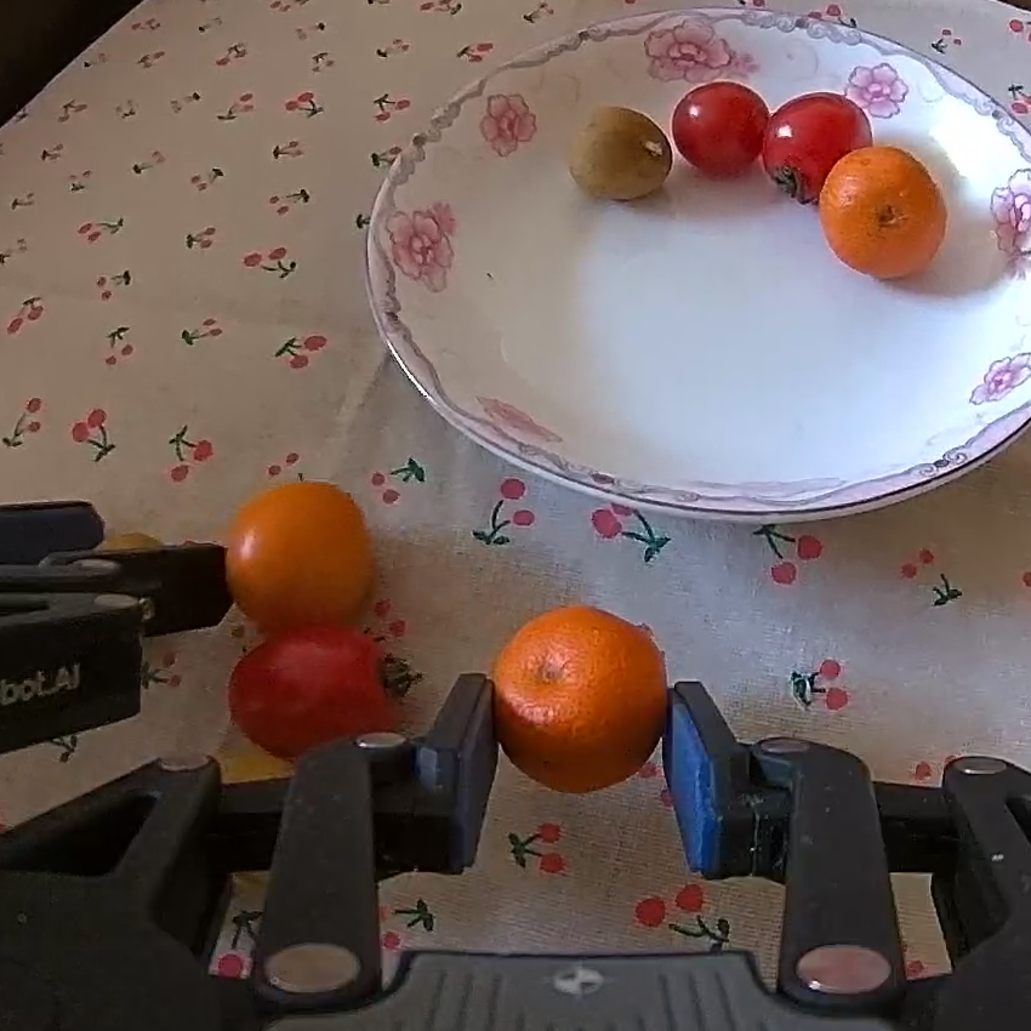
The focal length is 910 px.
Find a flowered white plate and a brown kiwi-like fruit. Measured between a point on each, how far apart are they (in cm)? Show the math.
Flowered white plate: pixel (689, 375), depth ≈ 22.4 cm
Brown kiwi-like fruit: pixel (620, 152), depth ≈ 24.1 cm
Offset across the image ≈ 6.8 cm
Depth offset = 24.1 − 22.4 = 1.7 cm
Straight-line distance = √(offset across the image² + depth offset²) = √(6.8² + 1.7²) = 7.0 cm
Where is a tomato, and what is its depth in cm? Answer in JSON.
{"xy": [311, 688], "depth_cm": 17.5}
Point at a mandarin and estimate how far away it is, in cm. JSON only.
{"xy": [882, 211], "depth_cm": 21.2}
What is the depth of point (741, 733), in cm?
18.5
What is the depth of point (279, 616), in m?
0.189
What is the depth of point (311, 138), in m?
0.302
